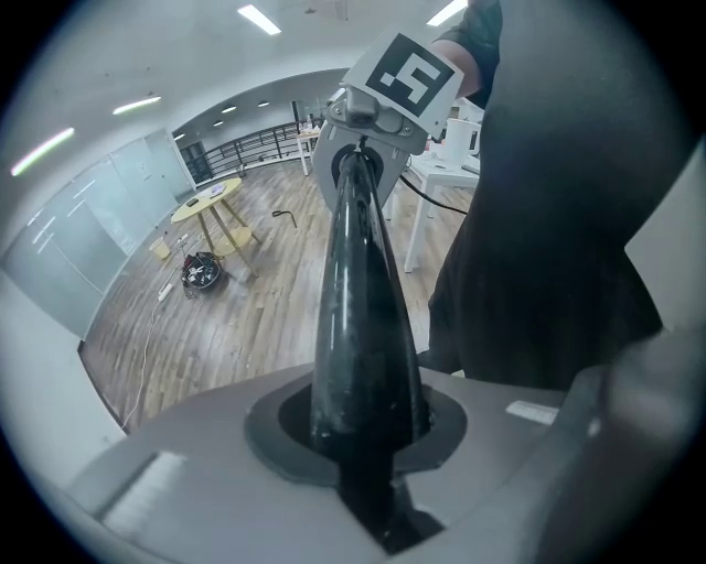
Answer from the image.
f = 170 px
[INFO] range the surface at <284, 133> to the surface at <246, 351>: 5015 millimetres
[INFO] the surface at <284, 194> farther than the surface at <204, 204> by: 1544 millimetres
[INFO] closer to camera (the surface at <280, 321> vs the surface at <260, 177>): the surface at <280, 321>
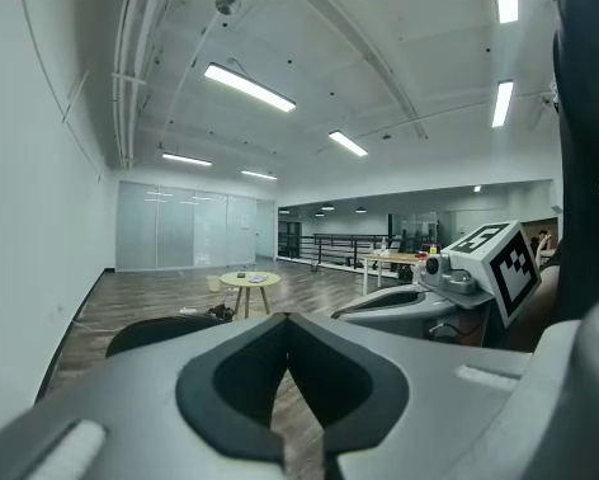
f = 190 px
[INFO] range the surface at <147, 238> to the surface at <215, 160>: 2823 millimetres
[INFO] closer to camera (the surface at <215, 160> vs the surface at <127, 239>): the surface at <127, 239>
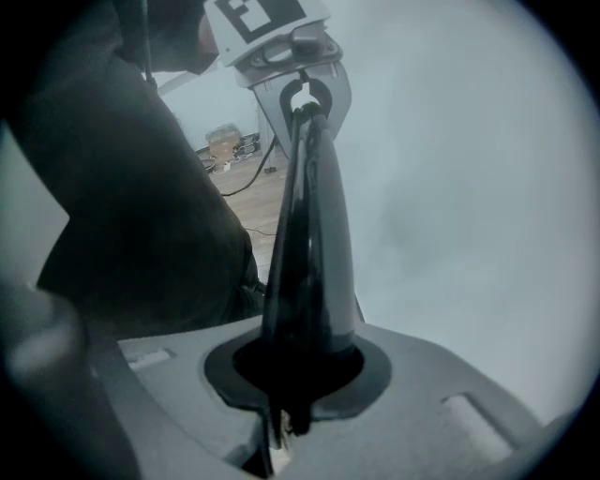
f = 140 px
[INFO] range the surface at <235, 327> to the surface at <364, 176>: 585 millimetres
[INFO] closer to camera (the surface at <254, 159> vs the surface at <364, 176>): the surface at <364, 176>
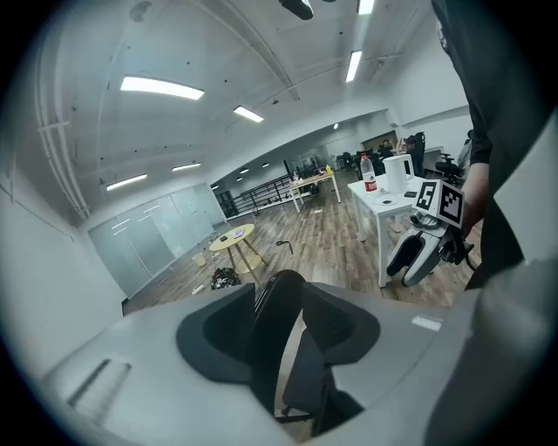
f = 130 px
[INFO] range the surface at <312, 223> to the surface at <282, 304>: 2453 millimetres
[INFO] closer to camera (the surface at <312, 223> vs the surface at <282, 304>): the surface at <282, 304>
